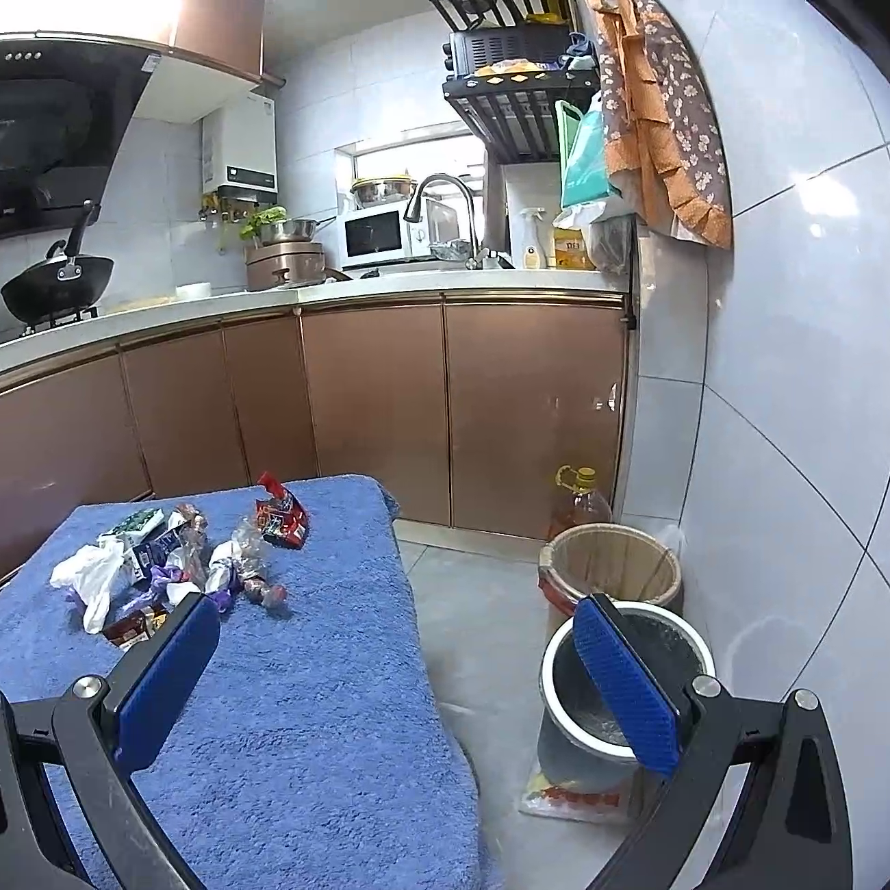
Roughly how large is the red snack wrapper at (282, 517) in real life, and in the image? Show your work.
Physical size ≈ 7.5 cm
Endpoints: (282, 485), (282, 546)
Size in pixels = 546 − 485 = 61 px
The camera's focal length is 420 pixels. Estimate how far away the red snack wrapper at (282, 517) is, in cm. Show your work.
Depth = focal length × physical size / size in pixels = 420 × 7.5 / 61 = 51.6 cm
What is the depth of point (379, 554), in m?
0.475
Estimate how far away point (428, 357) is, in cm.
105.7
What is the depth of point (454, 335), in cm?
100.5
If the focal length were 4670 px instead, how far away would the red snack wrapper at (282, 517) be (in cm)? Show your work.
Depth = focal length × physical size / size in pixels = 4670 × 7.5 / 61 = 574.2 cm
